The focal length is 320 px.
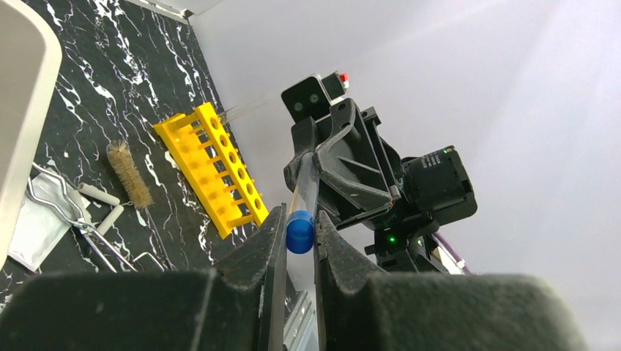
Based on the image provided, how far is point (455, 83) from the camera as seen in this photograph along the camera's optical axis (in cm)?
65.4

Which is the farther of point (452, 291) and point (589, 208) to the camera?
point (589, 208)

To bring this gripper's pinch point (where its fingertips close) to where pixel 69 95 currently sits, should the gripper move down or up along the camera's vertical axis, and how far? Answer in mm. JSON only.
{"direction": "up", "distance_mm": 123}

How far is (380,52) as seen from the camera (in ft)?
2.217

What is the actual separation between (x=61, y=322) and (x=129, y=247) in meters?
0.437

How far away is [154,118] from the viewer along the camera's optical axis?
525 millimetres

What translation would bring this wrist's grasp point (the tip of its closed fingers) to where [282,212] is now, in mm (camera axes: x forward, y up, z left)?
(-8, 3, 8)

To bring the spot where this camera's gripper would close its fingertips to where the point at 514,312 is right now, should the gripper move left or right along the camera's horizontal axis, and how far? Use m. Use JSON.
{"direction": "right", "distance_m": 0.023}

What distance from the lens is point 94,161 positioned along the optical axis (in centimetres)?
40.1

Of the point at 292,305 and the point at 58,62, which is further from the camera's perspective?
the point at 292,305

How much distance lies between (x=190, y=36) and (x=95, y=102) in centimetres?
35.7

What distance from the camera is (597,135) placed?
613 mm

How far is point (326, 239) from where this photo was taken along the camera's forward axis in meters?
0.105

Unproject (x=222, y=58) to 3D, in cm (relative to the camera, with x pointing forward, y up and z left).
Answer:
(76.3, 29.2, 19.9)

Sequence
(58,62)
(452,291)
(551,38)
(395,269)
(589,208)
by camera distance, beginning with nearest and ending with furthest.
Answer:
(452,291) → (58,62) → (395,269) → (551,38) → (589,208)

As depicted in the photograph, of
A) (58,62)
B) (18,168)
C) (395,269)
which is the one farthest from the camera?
(395,269)

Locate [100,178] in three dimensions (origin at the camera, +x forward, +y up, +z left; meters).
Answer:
(0.401, 0.001, 0.261)

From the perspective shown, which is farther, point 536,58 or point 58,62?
point 536,58

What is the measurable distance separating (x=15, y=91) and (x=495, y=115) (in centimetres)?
73.8

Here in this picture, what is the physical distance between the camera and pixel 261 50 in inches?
28.99

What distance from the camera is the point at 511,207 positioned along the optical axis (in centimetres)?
67.6

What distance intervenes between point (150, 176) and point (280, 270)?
445 millimetres

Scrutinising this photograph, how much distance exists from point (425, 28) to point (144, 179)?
60.4 cm

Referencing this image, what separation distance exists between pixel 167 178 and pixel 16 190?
0.326 metres

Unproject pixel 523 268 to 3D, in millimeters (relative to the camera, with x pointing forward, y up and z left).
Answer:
(695, -199, -485)

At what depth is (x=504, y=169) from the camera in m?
0.664

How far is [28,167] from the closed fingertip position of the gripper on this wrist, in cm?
18.1
